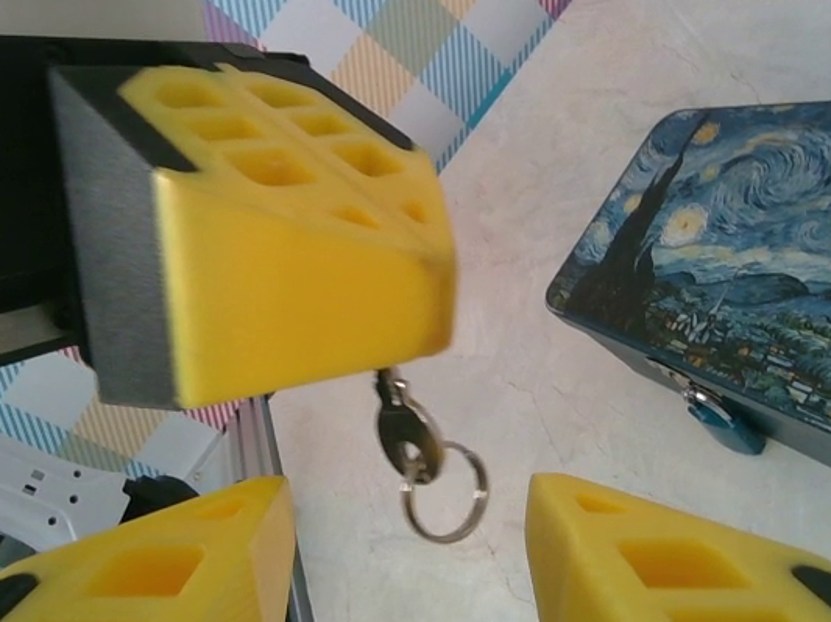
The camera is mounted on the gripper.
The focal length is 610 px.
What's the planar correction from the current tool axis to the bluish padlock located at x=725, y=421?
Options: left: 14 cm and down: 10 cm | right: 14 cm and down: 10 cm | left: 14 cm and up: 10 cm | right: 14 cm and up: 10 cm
right: 14 cm and down: 10 cm
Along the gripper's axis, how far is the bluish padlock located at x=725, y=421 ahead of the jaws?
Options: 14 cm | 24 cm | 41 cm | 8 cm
14 cm
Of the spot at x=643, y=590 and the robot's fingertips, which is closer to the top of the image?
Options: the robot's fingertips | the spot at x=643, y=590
the robot's fingertips
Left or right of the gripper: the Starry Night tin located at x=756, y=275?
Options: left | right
right
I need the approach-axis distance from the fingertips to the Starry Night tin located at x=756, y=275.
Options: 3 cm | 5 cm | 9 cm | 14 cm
14 cm
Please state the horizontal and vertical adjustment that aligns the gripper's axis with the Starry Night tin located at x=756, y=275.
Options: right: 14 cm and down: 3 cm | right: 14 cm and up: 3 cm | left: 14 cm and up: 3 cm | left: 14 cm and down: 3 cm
right: 14 cm and down: 3 cm
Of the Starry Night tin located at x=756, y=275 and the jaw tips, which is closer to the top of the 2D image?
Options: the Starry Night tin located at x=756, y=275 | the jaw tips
the Starry Night tin located at x=756, y=275
